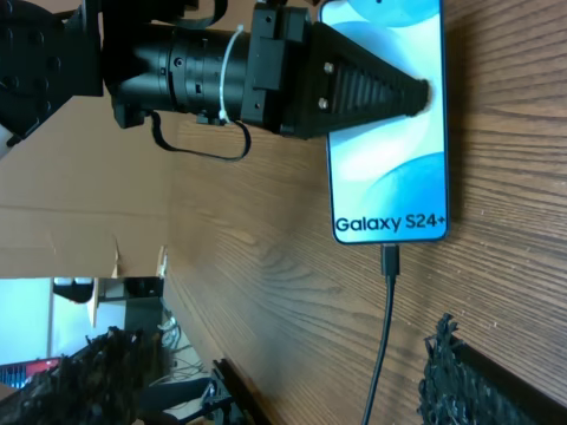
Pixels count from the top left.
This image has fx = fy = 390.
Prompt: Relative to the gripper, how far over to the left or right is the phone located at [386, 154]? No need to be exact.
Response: right: 6 centimetres

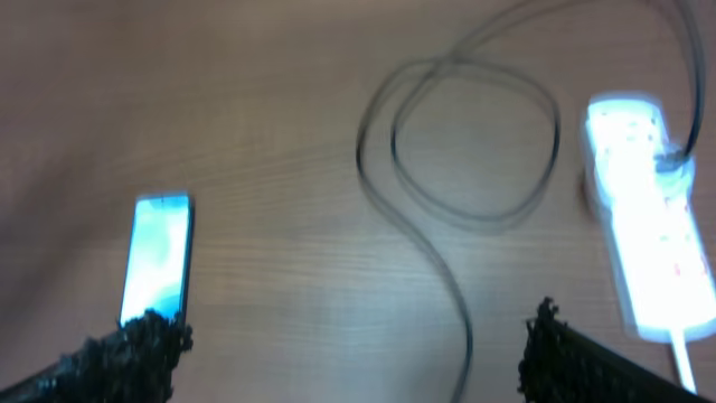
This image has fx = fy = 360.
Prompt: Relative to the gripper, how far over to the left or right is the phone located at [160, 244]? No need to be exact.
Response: left: 22 centimetres

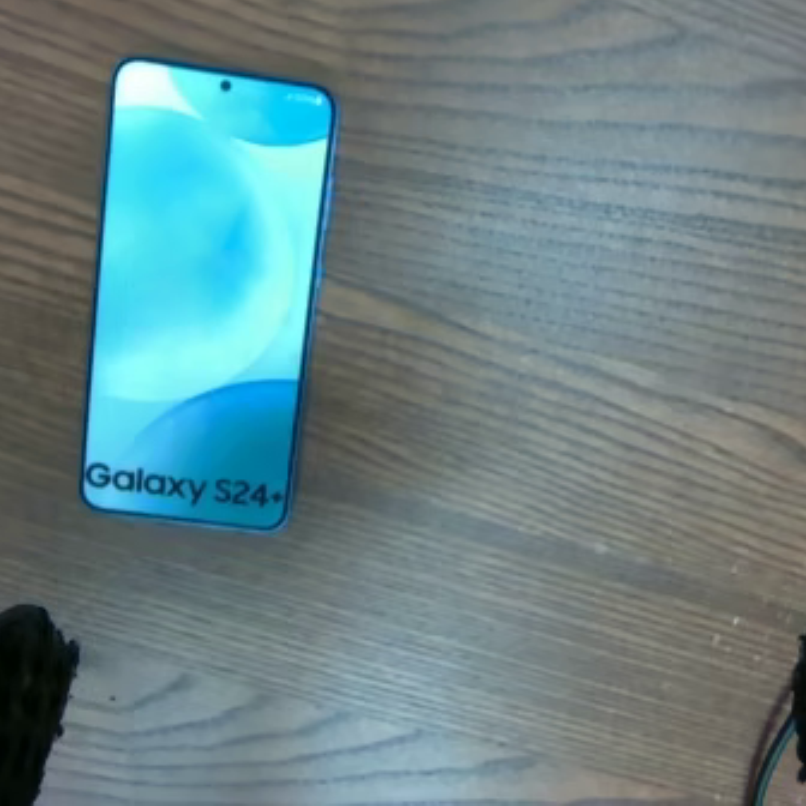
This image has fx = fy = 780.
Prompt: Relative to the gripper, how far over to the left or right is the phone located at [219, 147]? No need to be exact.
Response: left: 7 centimetres

